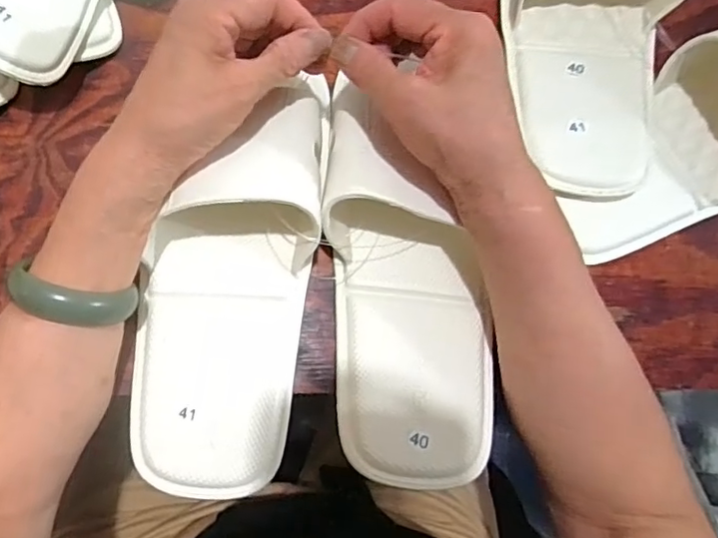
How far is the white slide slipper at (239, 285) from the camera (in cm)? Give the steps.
Edge pixels: (301, 74), (228, 500)
Actual span parallel to the image plane ≈ 25.4 cm
Span in pixels = √((301 − 228)² + (500 − 74)²) = 432 px
Focal length ≈ 560 px
Depth = focal length × actual span / span in pixels = 560 × 25.4 / 432 = 32.9 cm
